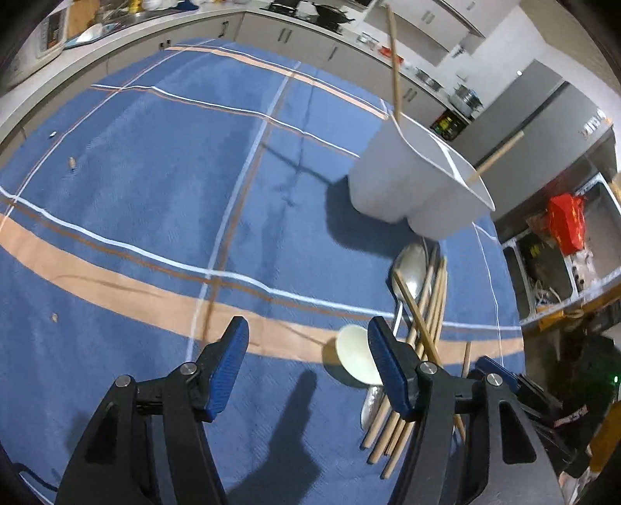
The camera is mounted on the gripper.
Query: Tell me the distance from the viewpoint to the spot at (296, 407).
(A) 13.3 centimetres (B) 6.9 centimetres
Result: A
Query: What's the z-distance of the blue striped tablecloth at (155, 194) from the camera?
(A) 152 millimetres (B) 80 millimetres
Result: A
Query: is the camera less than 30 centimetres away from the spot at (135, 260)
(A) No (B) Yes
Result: B
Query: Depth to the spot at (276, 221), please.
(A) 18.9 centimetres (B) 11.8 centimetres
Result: A
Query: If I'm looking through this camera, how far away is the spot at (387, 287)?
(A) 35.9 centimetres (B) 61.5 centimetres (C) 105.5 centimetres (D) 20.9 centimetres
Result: D
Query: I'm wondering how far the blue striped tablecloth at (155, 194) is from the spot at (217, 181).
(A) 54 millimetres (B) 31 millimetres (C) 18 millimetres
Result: A
